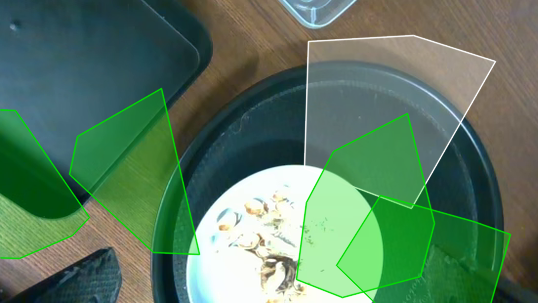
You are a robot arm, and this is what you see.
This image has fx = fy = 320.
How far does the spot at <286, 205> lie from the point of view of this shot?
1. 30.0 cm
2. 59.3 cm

1

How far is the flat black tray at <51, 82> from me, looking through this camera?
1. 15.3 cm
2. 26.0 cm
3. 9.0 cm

2

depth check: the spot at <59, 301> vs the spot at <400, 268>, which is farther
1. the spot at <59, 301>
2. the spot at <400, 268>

2

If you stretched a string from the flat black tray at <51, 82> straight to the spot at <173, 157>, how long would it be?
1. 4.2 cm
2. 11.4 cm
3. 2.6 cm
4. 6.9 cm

2

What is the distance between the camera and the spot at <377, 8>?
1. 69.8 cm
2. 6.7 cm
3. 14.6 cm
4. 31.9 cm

4

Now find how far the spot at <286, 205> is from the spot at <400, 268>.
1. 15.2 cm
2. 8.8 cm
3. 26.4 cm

1

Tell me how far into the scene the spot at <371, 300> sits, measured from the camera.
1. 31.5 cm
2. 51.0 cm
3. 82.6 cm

1

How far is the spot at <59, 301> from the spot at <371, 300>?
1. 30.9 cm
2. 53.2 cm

1

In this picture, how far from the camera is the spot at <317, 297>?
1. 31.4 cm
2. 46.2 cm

1

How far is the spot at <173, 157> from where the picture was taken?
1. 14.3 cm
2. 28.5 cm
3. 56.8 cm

2

